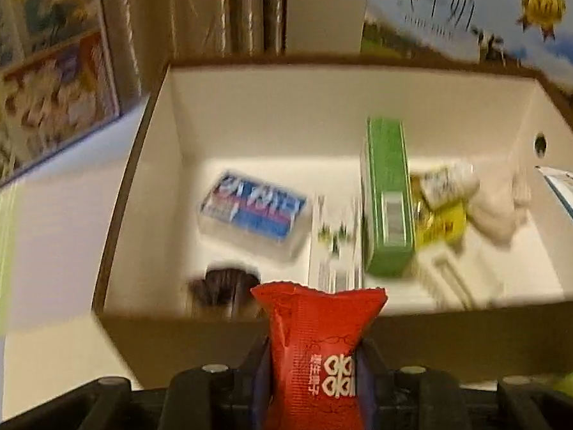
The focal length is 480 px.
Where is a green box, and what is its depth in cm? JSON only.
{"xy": [385, 199], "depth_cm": 34.3}
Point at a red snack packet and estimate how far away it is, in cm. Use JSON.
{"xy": [313, 374], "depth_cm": 14.0}
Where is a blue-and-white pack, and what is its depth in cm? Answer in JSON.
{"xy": [254, 213], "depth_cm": 36.9}
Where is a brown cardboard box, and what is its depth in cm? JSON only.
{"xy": [499, 338], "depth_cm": 25.3}
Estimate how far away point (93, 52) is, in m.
0.41
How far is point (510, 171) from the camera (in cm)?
38.3
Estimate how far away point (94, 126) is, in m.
0.47
